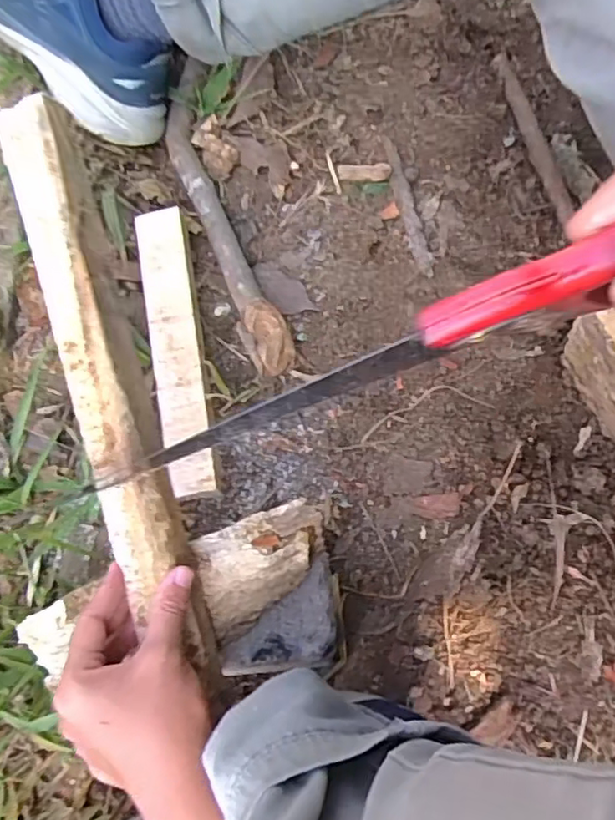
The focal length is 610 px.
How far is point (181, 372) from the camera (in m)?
0.557
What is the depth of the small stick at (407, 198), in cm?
62.7
